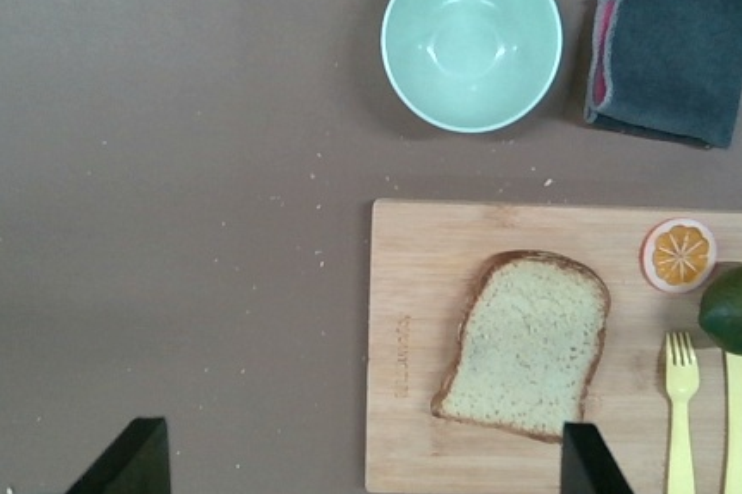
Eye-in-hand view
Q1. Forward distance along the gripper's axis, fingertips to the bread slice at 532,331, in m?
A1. roughly 0.330 metres

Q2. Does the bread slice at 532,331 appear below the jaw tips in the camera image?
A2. no

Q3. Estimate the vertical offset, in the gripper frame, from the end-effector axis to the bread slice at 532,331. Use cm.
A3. down by 8.1 centimetres

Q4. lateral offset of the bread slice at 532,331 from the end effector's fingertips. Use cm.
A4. right by 10.2 centimetres

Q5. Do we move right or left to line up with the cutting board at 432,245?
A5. right

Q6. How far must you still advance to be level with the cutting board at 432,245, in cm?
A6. roughly 33.8 centimetres

